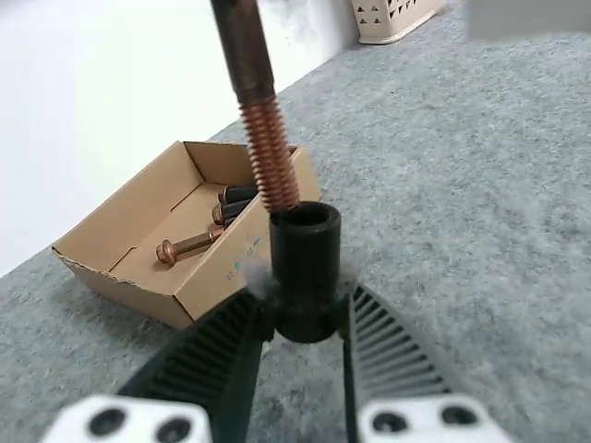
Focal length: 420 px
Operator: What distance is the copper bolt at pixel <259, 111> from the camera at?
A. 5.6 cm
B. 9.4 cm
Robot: B
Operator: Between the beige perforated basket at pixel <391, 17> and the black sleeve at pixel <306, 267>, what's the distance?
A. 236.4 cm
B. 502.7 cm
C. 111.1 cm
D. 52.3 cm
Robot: D
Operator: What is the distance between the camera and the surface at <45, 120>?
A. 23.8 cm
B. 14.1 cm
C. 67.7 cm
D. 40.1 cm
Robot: D
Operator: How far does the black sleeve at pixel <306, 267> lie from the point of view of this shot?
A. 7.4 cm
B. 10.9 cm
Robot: B
